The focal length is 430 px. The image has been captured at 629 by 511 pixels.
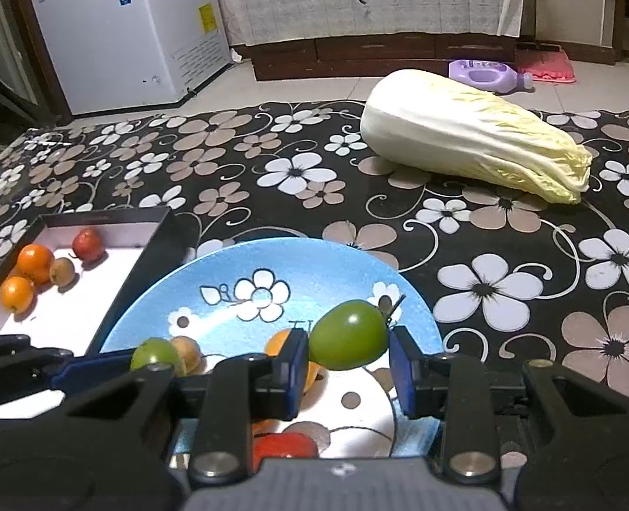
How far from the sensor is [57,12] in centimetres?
164.6

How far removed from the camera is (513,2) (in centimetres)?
127.2

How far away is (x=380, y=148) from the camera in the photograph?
14.84 inches

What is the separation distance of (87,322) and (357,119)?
355 millimetres

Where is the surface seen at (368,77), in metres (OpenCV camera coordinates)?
(0.220, -0.746, 1.721)

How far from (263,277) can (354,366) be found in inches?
6.46

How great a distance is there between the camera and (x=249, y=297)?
298 millimetres

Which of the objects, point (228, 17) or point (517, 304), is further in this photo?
point (228, 17)

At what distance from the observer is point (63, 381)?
0.568ft

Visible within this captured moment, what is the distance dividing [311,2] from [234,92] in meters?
0.556

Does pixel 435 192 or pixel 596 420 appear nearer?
pixel 596 420

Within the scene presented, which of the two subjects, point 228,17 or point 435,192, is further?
point 228,17

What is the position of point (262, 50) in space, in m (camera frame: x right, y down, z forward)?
(-0.241, -0.907, 1.796)

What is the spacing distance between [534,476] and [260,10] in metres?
1.928

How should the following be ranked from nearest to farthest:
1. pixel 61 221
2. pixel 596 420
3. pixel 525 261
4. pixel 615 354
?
pixel 596 420, pixel 615 354, pixel 525 261, pixel 61 221

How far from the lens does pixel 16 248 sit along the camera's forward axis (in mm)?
353

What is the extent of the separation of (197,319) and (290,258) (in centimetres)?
7.7

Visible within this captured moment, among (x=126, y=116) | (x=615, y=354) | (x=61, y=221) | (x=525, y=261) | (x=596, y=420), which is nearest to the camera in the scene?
(x=596, y=420)

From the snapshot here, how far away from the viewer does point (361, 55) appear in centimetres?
166.0

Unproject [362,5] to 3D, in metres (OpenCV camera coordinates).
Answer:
(0.175, -0.970, 1.499)

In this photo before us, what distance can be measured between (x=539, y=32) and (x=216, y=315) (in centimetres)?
202.9

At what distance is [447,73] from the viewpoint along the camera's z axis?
158.3 cm

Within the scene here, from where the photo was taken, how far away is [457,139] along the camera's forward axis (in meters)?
0.327
